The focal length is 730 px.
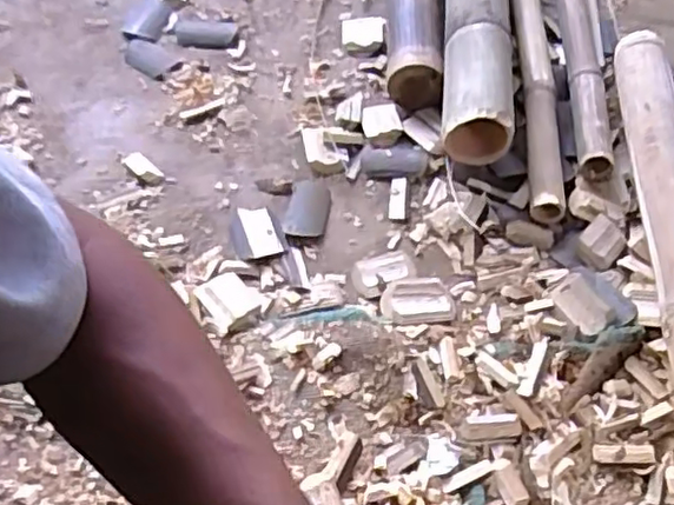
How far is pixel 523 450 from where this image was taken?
57.2 cm

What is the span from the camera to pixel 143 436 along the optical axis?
292 mm

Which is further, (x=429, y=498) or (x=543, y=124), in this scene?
(x=543, y=124)

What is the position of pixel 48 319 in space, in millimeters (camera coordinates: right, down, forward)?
(-106, 26, 278)

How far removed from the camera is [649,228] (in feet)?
2.176

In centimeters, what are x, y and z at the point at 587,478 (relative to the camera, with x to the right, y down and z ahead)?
(20.4, 18.5, 56.3)

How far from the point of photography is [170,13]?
0.905 metres

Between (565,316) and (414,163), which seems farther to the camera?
(414,163)

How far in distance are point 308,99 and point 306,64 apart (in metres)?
0.060

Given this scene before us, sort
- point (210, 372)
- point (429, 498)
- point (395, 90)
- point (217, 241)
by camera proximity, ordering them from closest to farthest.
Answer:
1. point (210, 372)
2. point (429, 498)
3. point (217, 241)
4. point (395, 90)

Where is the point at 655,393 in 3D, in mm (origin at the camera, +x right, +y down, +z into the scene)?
(275, 123, 600)

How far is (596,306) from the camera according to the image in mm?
648

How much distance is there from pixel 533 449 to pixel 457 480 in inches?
2.69

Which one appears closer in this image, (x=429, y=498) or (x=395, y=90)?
(x=429, y=498)

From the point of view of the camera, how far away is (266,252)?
0.697 metres

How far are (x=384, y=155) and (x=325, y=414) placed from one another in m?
0.297

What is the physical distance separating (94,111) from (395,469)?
498 mm

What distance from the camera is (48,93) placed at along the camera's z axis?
0.813 m

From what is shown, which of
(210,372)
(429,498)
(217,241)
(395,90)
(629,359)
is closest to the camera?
(210,372)

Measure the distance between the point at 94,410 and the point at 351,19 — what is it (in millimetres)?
707

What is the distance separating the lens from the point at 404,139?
0.785 meters

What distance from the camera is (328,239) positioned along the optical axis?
0.716 meters

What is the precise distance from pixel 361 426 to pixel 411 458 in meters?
0.051
